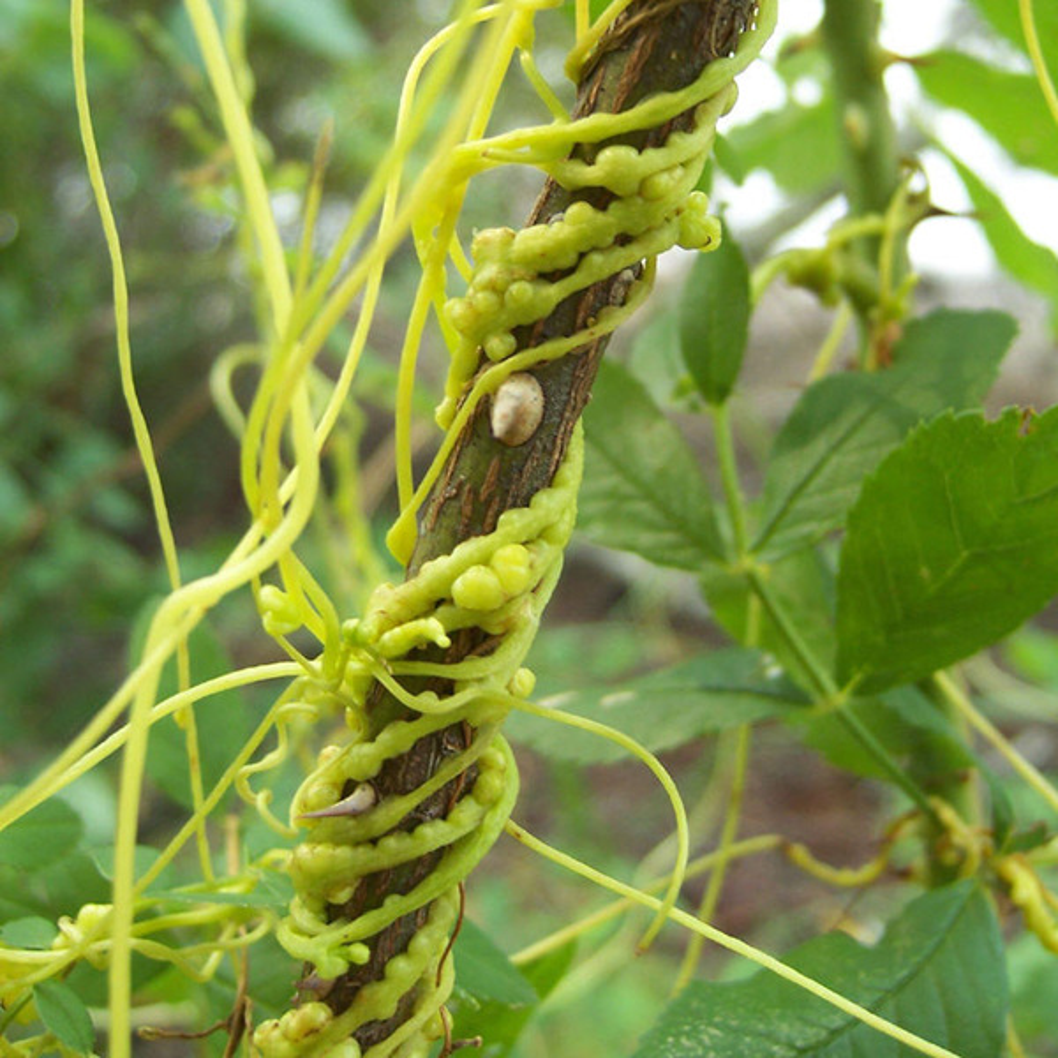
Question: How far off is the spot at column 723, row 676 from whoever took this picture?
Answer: 25.0 cm

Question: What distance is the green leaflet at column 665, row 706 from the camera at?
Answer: 24.2 cm

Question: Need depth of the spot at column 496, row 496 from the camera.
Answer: 18.3 cm

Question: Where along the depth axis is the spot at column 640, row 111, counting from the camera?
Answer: 17.9 cm

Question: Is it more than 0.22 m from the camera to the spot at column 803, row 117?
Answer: yes

